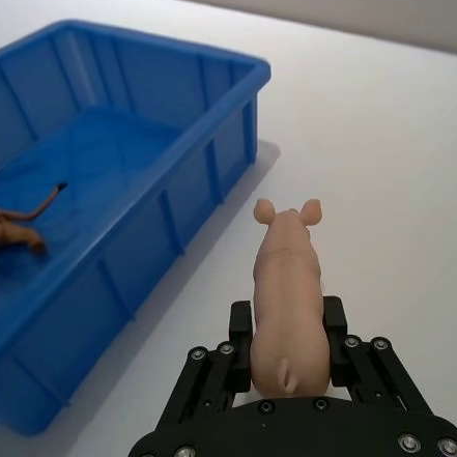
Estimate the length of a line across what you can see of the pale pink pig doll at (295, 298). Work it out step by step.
Physical size ≈ 2.7 cm
Opposite edges: (253, 298), (322, 298)
Size in pixels = 322 - 253 = 69 px
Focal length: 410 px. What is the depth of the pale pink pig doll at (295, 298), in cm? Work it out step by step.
Distance = focal length · physical size / size in pixels = 410 · 2.7 / 69 = 16.0 cm
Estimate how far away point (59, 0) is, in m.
0.539
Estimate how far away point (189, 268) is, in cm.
24.0
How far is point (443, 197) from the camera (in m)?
0.284
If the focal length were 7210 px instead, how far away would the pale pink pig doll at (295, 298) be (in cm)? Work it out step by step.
Distance = focal length · physical size / size in pixels = 7210 · 2.7 / 69 = 282.1 cm
